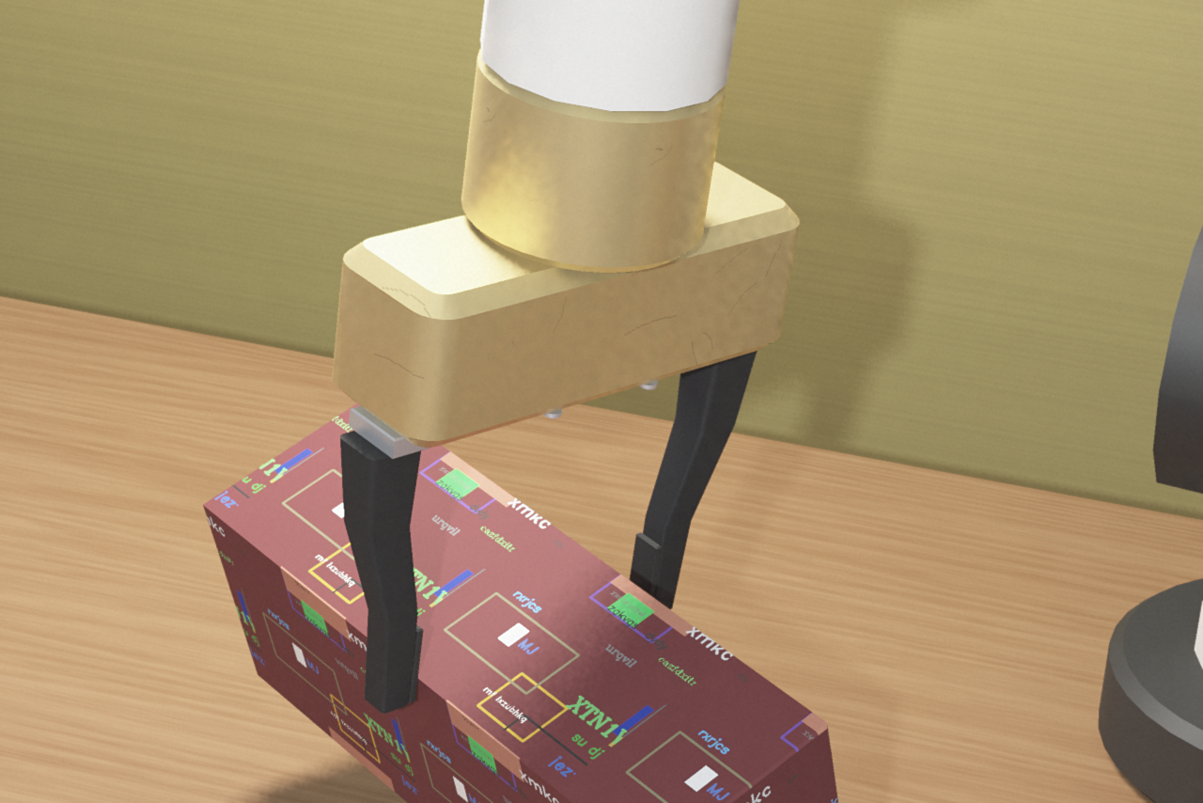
The photo places the spot at <291, 609> at a depth of 0.870 meters.
The camera is separated from the spot at <172, 107> by 1.398 meters.
The distance from the camera to the spot at <508, 370> comes out to 0.758 meters.
Looking through the camera, the spot at <257, 555> is about 0.867 meters away.
The actual distance between the spot at <639, 678> and the spot at <172, 107> is close to 0.665 meters.
